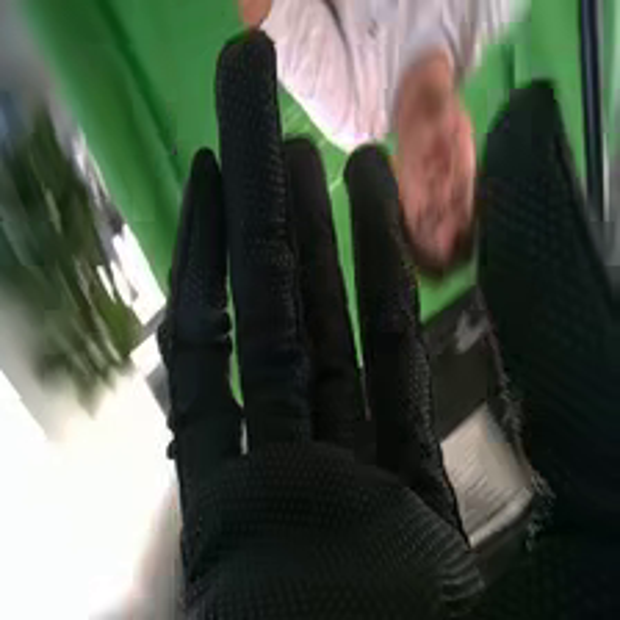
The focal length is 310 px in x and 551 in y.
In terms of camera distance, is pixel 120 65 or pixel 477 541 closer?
pixel 120 65

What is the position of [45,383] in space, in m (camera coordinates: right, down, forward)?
(-2.033, 0.322, 2.359)

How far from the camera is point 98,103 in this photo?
3.778 feet

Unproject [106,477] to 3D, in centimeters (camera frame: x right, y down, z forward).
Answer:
(-171.1, 79.0, 257.4)

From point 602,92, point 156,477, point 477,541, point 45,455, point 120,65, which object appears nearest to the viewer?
point 602,92

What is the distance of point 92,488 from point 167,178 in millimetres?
1969

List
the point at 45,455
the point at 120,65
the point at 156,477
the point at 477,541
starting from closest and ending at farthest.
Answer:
the point at 120,65 → the point at 477,541 → the point at 45,455 → the point at 156,477

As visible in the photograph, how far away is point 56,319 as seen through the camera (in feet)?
7.92

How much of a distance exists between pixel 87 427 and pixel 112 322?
1.686 ft

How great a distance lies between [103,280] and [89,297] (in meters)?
0.12

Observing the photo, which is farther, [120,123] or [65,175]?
[65,175]

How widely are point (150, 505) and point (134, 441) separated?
36.8 cm

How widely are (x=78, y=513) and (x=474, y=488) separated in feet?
9.09

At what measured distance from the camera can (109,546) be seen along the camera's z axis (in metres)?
2.45

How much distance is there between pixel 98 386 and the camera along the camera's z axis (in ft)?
8.53

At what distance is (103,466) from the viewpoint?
2.57 metres

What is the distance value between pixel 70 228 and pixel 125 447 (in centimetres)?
114.7

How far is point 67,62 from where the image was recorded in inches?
43.10

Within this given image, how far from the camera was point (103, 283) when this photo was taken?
260.2cm

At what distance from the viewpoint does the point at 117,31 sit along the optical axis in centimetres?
113.3

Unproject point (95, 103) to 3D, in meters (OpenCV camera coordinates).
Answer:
(-0.805, -0.427, 1.149)

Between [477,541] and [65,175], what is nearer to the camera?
[477,541]

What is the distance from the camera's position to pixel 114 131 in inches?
46.79
